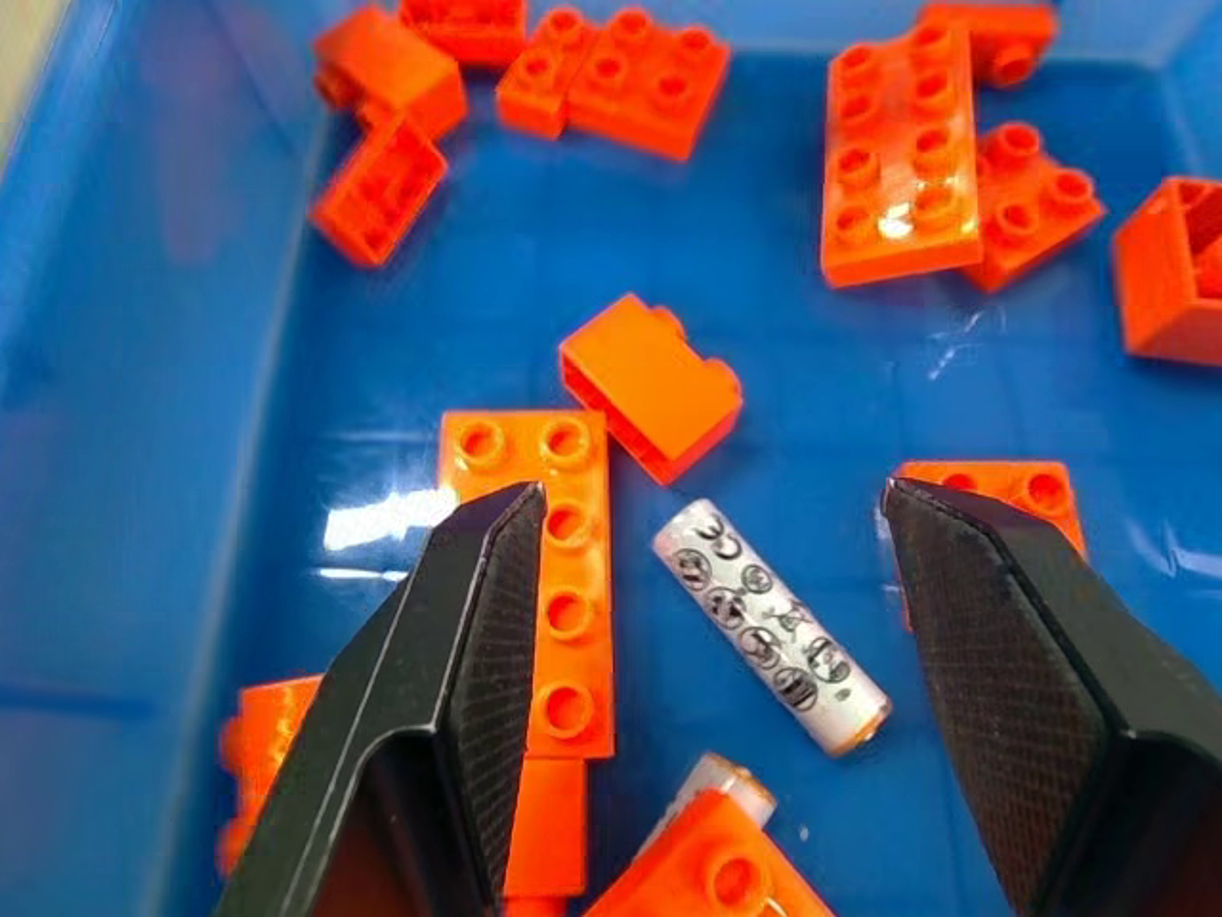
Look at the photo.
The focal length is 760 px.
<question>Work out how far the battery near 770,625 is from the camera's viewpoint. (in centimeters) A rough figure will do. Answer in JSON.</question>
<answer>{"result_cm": 13}</answer>
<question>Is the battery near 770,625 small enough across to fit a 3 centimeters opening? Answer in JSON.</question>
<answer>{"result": true}</answer>
